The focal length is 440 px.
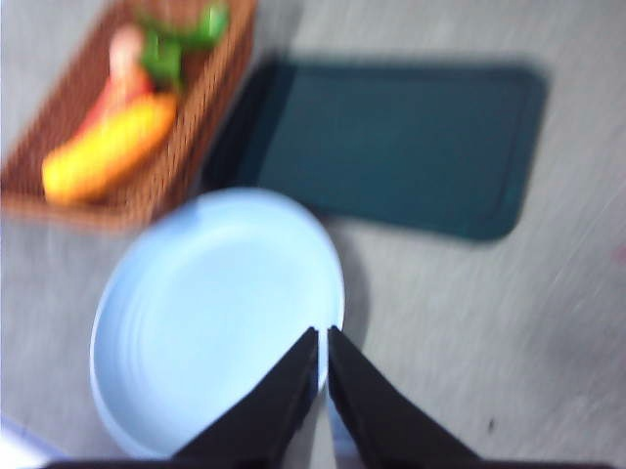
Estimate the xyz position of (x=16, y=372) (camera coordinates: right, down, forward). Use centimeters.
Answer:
(-25.9, 11.9, 37.5)

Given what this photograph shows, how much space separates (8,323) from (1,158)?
0.23 metres

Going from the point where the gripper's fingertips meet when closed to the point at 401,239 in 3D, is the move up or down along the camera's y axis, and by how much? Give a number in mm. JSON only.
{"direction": "up", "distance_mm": 25}

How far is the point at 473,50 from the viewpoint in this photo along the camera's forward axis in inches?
14.92

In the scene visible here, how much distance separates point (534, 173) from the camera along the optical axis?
31.3 centimetres

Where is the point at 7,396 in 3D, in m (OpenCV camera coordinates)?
(-0.261, 0.136, 0.367)

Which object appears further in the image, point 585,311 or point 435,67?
point 435,67

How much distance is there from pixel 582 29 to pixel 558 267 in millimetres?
210

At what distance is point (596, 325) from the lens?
26.0 centimetres

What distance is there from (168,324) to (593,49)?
15.66 inches

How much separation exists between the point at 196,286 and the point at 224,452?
0.30m

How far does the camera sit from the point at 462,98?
1.171 feet

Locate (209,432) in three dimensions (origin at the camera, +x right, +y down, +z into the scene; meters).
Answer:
(-0.018, 0.032, 0.071)

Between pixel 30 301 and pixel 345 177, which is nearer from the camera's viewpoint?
pixel 345 177

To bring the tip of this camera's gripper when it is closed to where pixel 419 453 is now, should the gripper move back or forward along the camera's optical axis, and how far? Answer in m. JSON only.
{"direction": "back", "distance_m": 0.058}

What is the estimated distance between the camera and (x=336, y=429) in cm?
10.4

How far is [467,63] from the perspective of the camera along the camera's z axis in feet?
1.21

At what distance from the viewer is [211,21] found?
40.5 cm

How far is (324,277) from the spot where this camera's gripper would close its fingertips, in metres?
0.20

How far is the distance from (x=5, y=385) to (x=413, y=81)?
0.43m

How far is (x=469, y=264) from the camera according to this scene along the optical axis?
0.978 ft

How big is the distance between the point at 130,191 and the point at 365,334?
265mm

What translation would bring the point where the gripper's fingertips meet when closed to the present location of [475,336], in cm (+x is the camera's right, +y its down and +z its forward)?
(9.6, 3.5, 15.4)

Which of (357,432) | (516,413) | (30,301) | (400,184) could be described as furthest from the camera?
(30,301)

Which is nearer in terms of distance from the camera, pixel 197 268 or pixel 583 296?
pixel 583 296

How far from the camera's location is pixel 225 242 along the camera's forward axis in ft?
1.21

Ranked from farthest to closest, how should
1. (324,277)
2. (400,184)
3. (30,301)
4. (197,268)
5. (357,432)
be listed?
(30,301)
(197,268)
(400,184)
(324,277)
(357,432)
